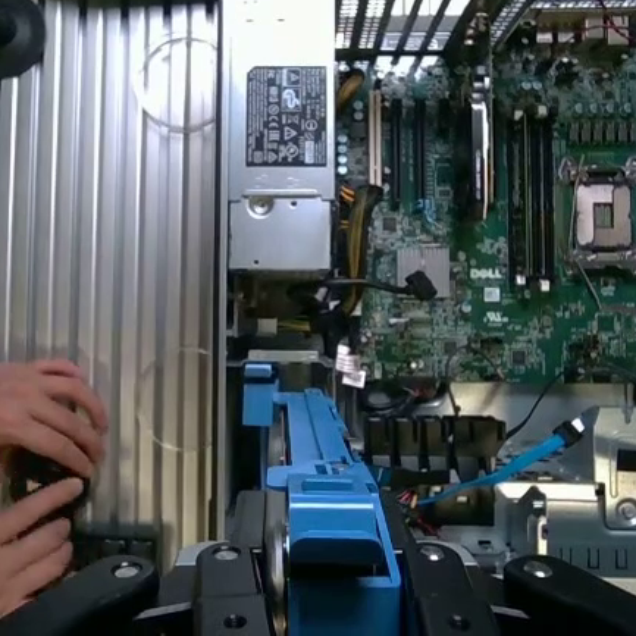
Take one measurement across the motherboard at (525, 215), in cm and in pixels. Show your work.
Real span ≈ 29.3 cm
Opposite edges: (520, 47), (531, 382)
Span in pixels = √((531 - 520)² + (382 - 47)²) = 335 px
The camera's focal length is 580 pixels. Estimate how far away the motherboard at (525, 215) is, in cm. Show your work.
Distance from the camera = focal length × real span / span in pixels = 580 × 29.3 / 335 = 50.7 cm
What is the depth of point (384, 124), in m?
0.51
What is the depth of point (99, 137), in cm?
54.5
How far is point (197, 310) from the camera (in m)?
0.53
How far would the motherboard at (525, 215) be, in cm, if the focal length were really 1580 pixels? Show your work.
Distance from the camera = focal length × real span / span in pixels = 1580 × 29.3 / 335 = 138.2 cm
